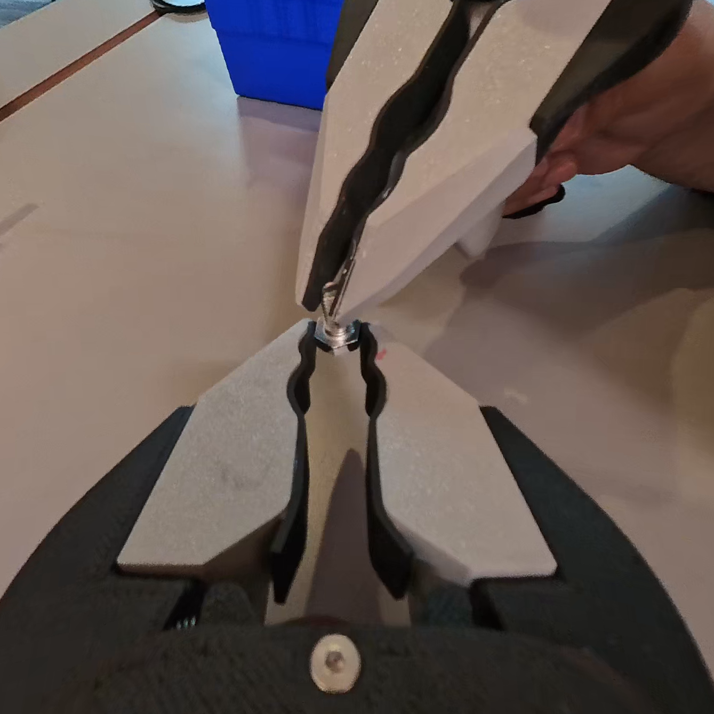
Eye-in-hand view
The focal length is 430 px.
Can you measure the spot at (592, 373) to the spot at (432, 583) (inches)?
About 6.9 inches

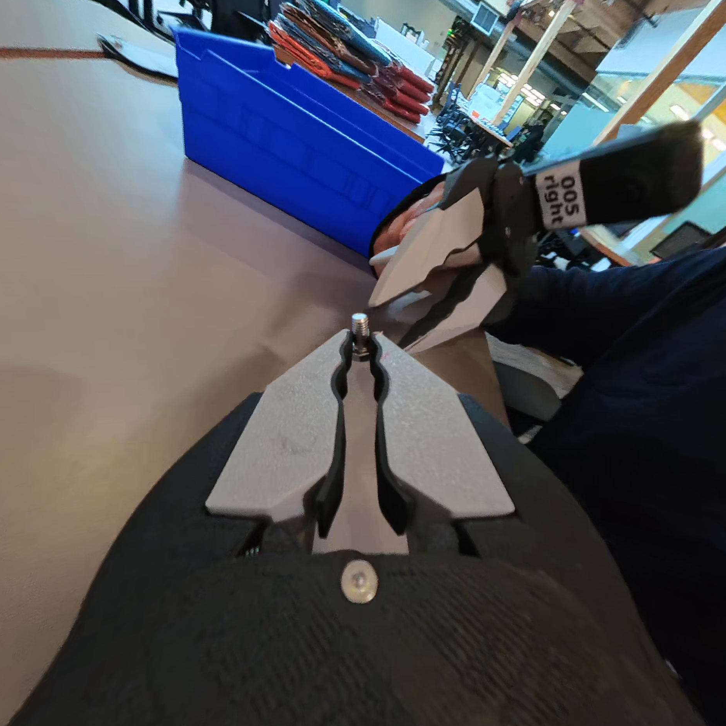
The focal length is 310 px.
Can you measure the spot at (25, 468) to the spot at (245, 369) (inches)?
About 4.2 inches

